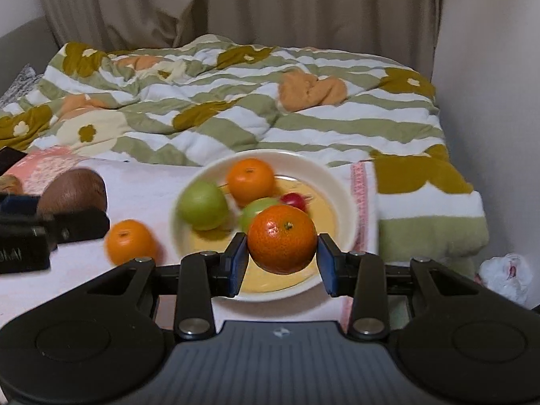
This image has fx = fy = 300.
Tell me if the big orange at [281, 236] would slide into a 0.049 m opening without touching the sides. Return a boolean. true
What is the depth value of the big orange at [281, 236]? Approximately 0.128 m.
